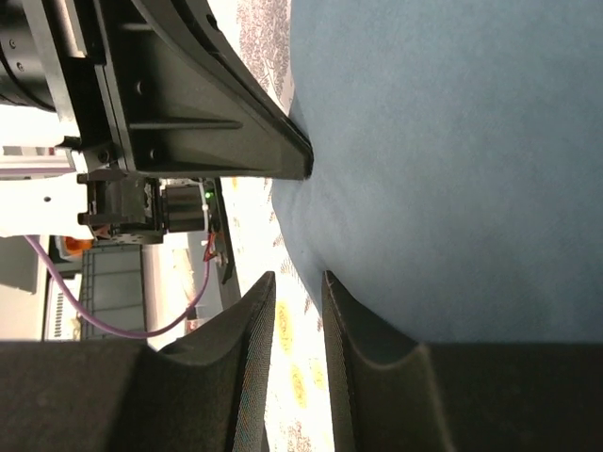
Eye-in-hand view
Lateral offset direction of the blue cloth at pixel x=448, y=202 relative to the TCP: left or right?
Right

